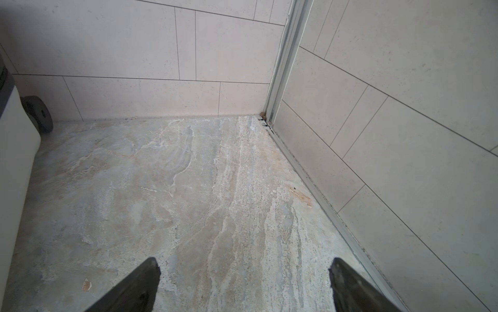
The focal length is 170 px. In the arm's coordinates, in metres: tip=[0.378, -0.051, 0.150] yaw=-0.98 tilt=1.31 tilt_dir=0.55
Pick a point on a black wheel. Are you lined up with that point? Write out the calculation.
Black wheel: pixel (33, 105)
Spot straight below the gripper: below the image
Error right in the image ≈ -0.337 m
Error up in the image ≈ 0.253 m
Image right, in the arm's axes = (cos(yaw), sin(yaw)) = (cos(-0.98), sin(-0.98)) = (0.557, -0.830)
Image up, in the arm's axes = (-sin(yaw), cos(yaw)) = (0.830, 0.557)
Move = error right × image right + error up × image up = -0.337 × (0.557, -0.830) + 0.253 × (0.830, 0.557) = (0.022, 0.421) m
New position = tip + move = (0.378, -0.051) + (0.022, 0.421) = (0.400, 0.370) m
Distance to move = √(0.022² + 0.421²) = 0.422 m
Lined up (within 0.02 m)? 0.422 ≥ 0.02, so no
